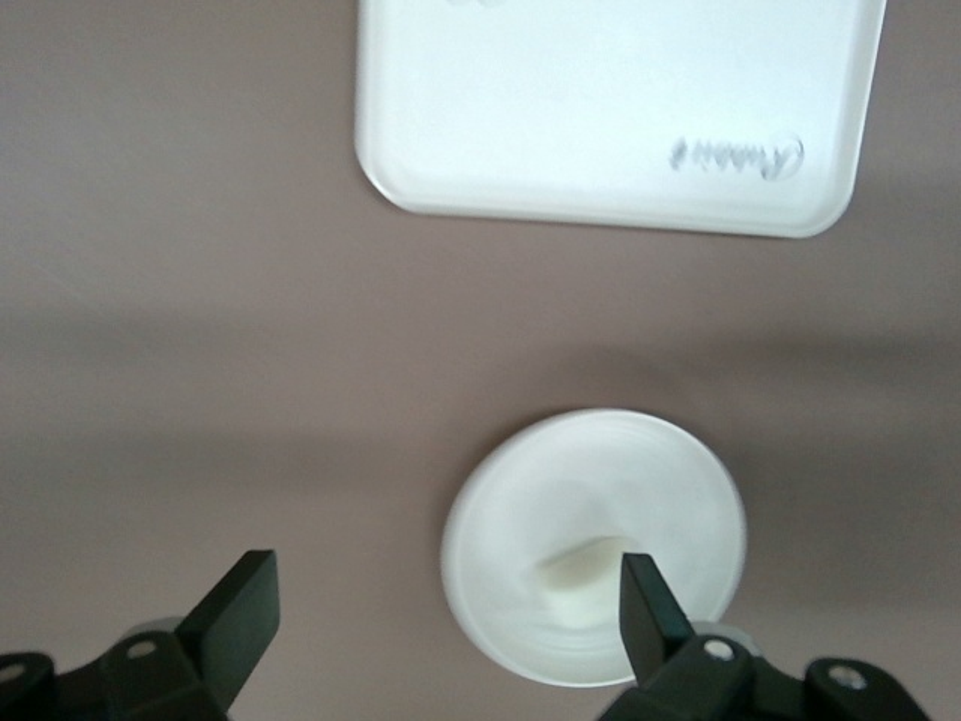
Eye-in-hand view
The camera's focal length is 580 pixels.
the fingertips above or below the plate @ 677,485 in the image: below
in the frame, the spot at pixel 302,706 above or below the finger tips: below
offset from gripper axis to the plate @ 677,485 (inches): right 5.6, down 1.5
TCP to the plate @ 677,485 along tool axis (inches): 9.0
